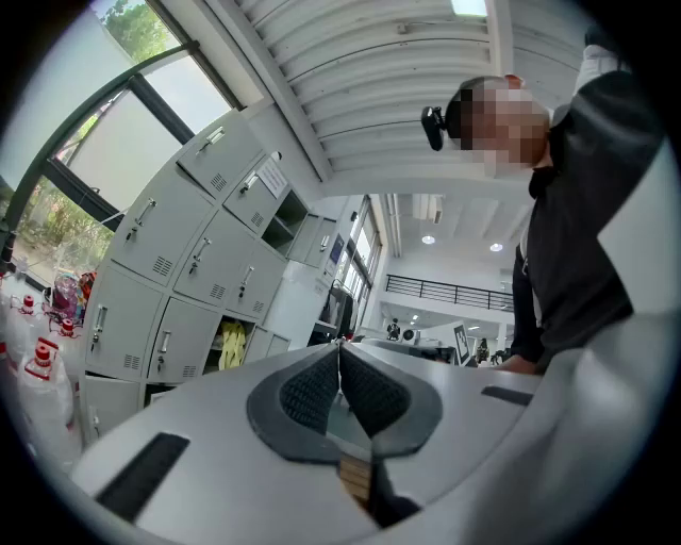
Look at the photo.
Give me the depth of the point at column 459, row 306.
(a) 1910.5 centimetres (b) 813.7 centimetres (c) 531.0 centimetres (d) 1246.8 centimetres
c

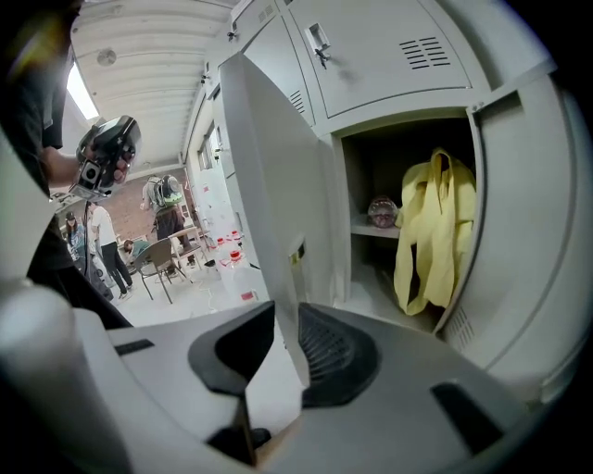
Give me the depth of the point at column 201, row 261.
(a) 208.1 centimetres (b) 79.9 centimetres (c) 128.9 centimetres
a

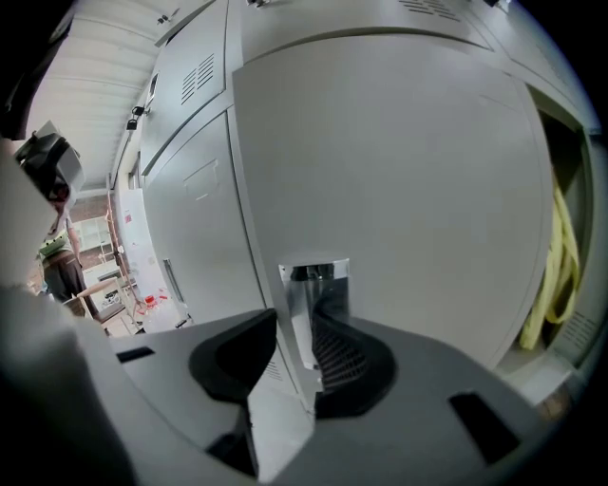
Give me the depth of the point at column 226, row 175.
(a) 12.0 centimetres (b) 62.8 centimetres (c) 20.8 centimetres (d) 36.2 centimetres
a

